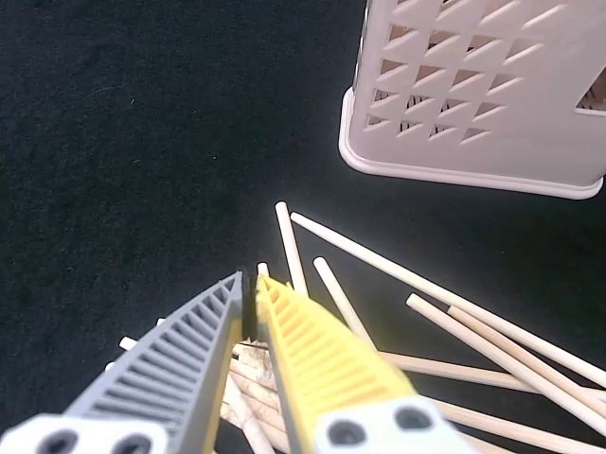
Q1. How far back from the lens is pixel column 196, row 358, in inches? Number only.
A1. 3.7

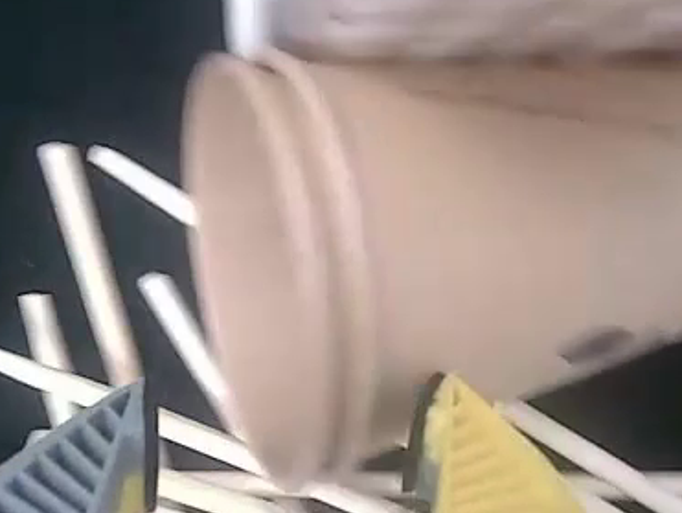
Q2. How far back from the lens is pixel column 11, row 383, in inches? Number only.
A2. 7.0

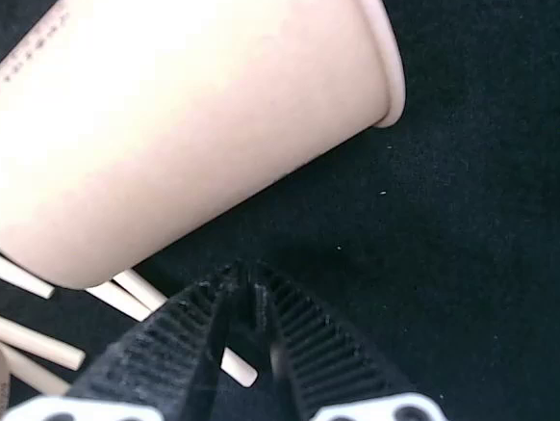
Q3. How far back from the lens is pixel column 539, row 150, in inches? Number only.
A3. 5.8

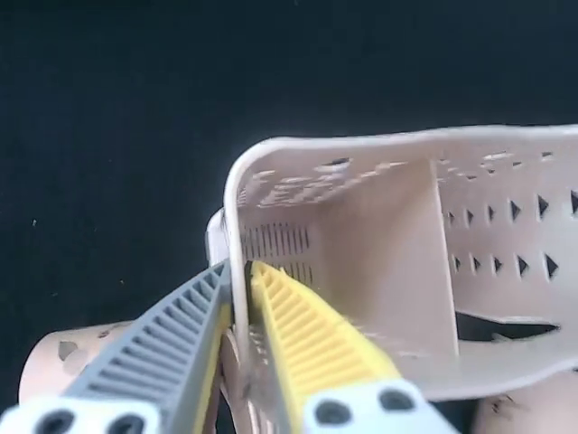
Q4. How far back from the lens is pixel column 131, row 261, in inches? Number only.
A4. 10.5

